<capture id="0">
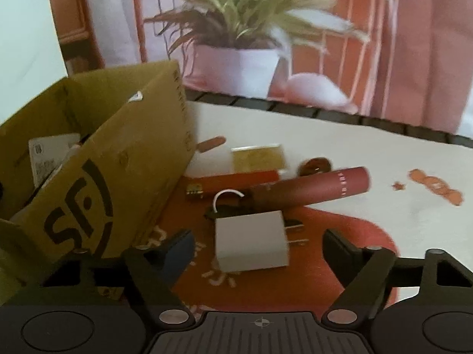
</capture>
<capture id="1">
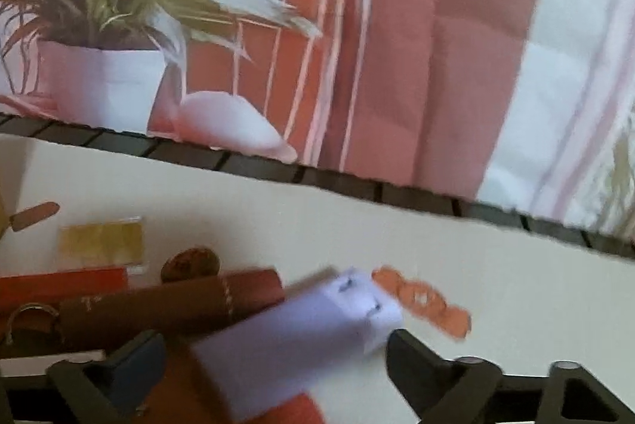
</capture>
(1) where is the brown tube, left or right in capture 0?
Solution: right
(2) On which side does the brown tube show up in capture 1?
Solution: left
